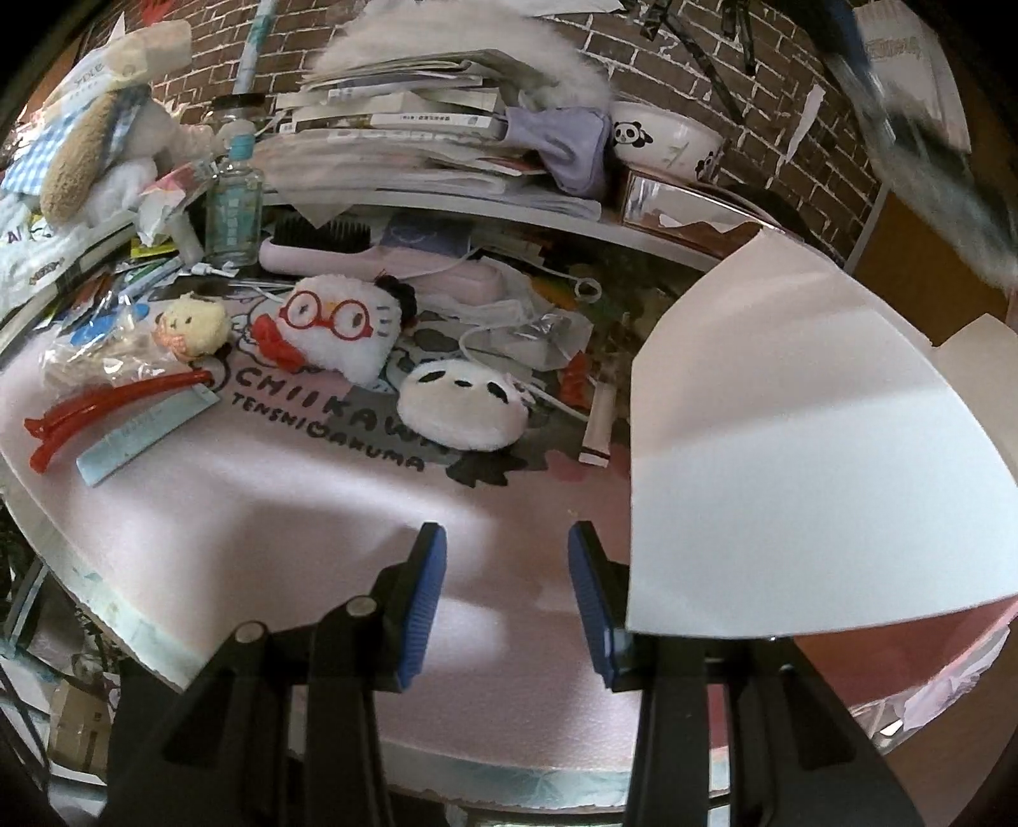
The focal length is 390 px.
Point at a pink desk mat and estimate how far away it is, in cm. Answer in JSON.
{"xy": [319, 528], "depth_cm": 12.8}
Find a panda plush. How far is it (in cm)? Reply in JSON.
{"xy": [465, 408], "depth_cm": 16.0}
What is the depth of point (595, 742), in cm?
9.6
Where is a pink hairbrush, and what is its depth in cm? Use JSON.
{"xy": [357, 255], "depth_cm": 24.4}
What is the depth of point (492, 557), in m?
0.142
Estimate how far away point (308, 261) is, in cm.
23.7
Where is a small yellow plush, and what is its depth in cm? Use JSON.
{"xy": [195, 328], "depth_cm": 14.9}
